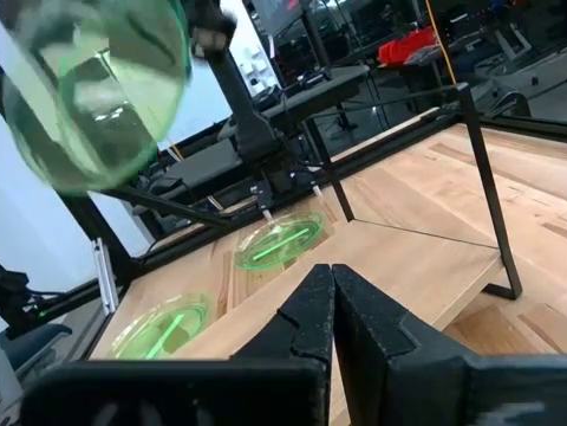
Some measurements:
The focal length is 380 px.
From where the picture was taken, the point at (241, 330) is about 36.8 cm away.
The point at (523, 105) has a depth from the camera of 66.0 cm.
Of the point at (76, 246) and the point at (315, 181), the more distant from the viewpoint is the point at (76, 246).
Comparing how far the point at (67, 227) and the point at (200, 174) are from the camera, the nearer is the point at (200, 174).
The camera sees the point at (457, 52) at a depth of 313.3 cm.
